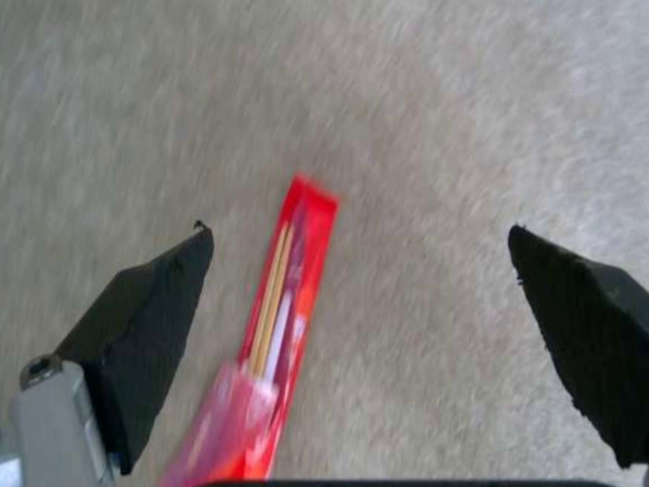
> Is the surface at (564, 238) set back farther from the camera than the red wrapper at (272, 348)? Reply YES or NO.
YES
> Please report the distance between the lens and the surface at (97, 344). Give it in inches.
2.9
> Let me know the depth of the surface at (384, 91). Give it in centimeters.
30.3
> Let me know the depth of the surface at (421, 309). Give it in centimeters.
30.1
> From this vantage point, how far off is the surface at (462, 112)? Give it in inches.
12.6
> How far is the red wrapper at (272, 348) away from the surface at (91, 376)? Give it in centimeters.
18.8
